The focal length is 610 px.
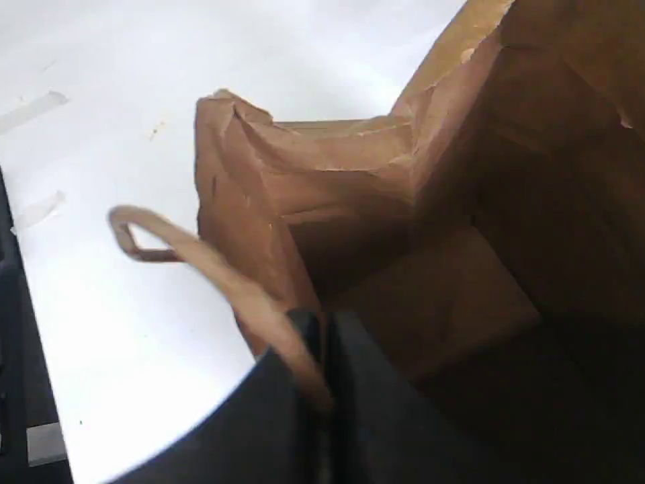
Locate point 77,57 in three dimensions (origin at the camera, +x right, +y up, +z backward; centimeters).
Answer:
(-24.2, 18.2, -59.9)

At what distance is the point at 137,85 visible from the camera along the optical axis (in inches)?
22.53

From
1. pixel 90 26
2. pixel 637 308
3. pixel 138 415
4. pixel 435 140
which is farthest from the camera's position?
pixel 90 26

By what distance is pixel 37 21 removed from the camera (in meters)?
0.627

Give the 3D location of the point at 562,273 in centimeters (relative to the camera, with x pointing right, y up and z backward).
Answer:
(14.2, -1.9, -36.4)

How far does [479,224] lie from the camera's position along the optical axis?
44.3cm

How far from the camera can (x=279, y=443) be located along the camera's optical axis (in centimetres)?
7.1

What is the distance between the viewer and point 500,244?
427 mm

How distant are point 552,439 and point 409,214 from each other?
0.175 meters

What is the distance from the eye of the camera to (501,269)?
0.440 meters

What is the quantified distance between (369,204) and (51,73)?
1.413ft

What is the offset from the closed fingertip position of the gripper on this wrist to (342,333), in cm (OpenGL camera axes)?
(0.3, 0.8, 1.9)

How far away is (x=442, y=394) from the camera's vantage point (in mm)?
412

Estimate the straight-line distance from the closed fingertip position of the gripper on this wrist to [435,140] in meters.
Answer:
0.164

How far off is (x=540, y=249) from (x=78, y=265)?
355 mm

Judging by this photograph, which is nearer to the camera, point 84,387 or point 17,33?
point 84,387

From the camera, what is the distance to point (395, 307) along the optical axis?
1.440 ft

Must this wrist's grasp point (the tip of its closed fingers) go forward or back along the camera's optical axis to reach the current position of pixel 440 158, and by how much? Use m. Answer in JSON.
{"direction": "forward", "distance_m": 0.170}

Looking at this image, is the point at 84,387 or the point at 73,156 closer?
the point at 84,387

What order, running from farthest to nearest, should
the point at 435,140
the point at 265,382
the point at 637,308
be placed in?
the point at 637,308 → the point at 435,140 → the point at 265,382

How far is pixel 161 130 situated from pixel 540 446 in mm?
393

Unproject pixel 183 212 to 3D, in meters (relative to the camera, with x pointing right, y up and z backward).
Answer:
(-0.115, 0.025, -0.508)

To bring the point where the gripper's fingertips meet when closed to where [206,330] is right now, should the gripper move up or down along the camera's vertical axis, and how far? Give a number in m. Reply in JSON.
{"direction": "down", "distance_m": 0.043}

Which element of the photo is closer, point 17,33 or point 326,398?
point 326,398

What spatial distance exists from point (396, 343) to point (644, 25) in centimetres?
26.9

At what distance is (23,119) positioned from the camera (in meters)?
0.575

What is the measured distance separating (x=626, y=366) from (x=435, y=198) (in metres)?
0.139
